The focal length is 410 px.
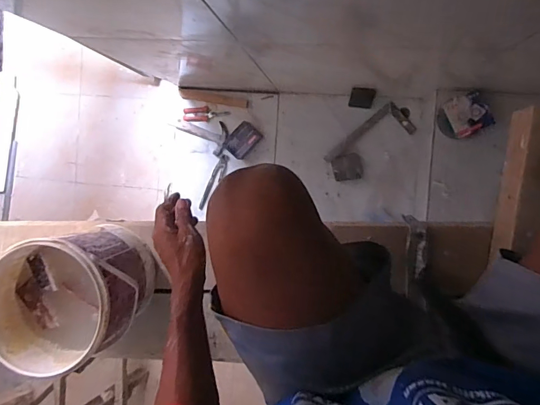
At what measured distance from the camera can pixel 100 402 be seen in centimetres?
215.8

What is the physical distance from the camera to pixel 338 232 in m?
0.705

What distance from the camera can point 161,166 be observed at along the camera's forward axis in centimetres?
234.0

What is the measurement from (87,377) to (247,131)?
1.710 meters

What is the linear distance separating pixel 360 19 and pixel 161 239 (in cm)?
110.4

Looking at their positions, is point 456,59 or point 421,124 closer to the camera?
point 456,59

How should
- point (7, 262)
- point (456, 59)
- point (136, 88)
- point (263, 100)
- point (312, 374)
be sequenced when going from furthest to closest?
point (136, 88) > point (263, 100) > point (456, 59) > point (7, 262) > point (312, 374)

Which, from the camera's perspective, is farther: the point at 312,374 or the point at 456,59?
the point at 456,59

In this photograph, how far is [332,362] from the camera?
0.417m

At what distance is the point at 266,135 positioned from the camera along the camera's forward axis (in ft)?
4.966

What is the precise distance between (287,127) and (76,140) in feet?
5.040

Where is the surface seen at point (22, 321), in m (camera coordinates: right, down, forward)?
(-0.379, 0.178, 0.644)

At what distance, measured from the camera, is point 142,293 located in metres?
0.698

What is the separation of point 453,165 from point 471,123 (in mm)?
134

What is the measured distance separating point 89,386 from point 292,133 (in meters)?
1.810

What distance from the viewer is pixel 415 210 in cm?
146.6

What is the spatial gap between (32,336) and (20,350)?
28mm

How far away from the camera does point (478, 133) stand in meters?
1.143

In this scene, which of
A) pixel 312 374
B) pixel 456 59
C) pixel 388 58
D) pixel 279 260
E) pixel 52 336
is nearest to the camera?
pixel 279 260

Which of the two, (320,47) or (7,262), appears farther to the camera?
(320,47)

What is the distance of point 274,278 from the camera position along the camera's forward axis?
37.8cm

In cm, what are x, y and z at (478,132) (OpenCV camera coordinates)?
(58.1, -20.0, 114.1)

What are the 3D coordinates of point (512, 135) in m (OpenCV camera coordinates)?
(0.374, -0.106, 0.633)
